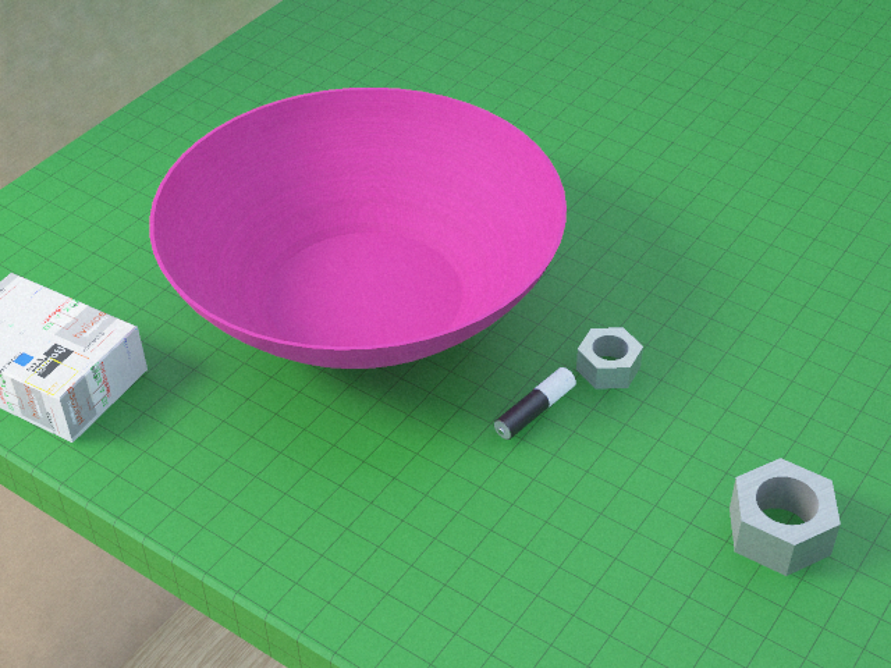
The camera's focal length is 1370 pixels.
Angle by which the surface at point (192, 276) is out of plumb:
39 deg
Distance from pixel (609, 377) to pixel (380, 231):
6.0 in
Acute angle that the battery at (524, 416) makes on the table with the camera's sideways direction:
47 deg
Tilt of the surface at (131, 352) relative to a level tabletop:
90 deg
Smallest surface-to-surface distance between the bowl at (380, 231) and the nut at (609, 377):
1.4 in
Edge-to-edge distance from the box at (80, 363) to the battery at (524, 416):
6.4 in
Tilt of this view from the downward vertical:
46 deg
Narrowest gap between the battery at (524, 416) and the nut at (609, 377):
0.3 in
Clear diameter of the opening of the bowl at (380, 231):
7.3 in
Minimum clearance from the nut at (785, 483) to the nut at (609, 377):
3.1 in
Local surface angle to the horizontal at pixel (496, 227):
46 deg
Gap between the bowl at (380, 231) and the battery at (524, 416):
1.4 in
